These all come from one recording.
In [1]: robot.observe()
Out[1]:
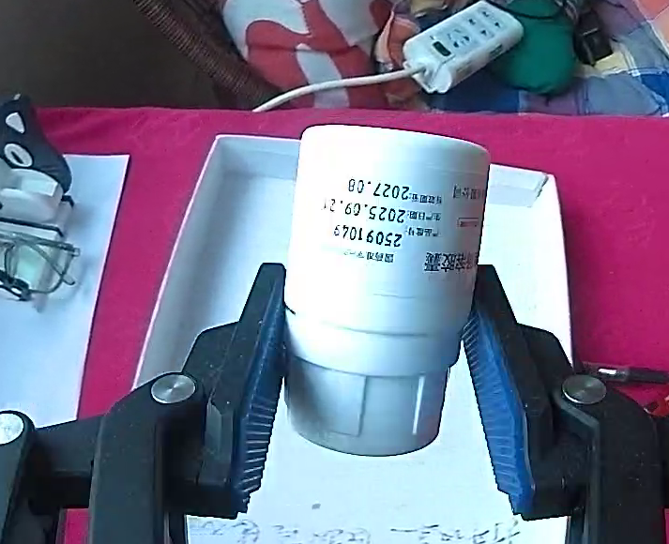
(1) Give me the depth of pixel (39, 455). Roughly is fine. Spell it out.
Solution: eight centimetres
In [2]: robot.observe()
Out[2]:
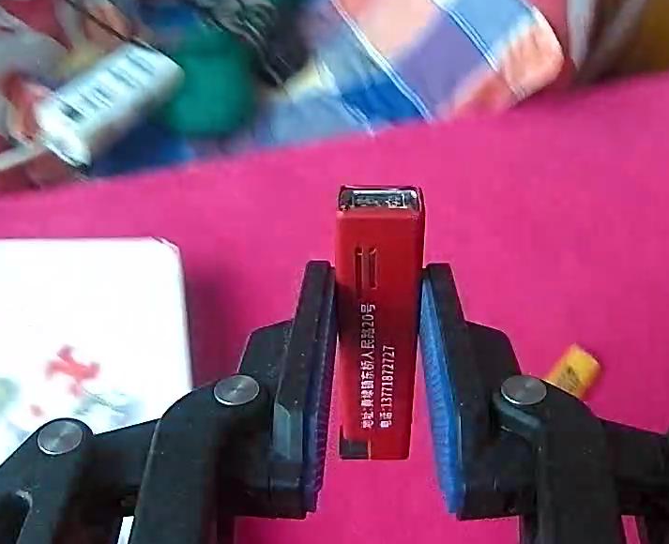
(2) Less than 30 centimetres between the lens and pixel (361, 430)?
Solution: yes
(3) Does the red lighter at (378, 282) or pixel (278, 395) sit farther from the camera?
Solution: the red lighter at (378, 282)
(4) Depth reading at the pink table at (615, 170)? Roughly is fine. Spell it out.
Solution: forty-five centimetres
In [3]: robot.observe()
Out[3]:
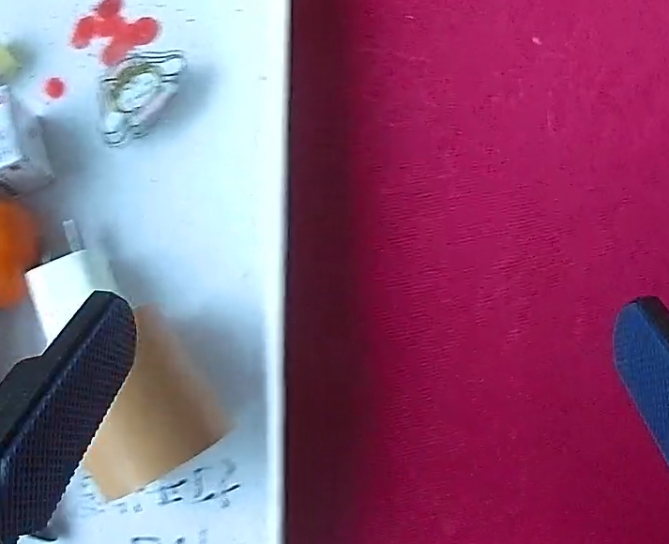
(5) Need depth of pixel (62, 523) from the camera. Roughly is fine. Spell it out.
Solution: nineteen centimetres
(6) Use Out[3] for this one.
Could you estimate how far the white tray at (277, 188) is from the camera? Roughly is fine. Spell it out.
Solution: eighteen centimetres
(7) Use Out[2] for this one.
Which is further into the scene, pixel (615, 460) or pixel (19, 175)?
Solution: pixel (19, 175)
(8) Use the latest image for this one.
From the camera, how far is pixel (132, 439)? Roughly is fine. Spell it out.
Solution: sixteen centimetres
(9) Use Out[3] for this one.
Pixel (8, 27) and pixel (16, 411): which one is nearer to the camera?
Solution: pixel (16, 411)
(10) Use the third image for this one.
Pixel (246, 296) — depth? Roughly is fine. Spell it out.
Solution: twenty-one centimetres
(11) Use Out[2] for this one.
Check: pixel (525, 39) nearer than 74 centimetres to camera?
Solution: yes
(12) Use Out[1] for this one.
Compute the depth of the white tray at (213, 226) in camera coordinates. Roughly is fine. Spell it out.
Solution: forty-one centimetres
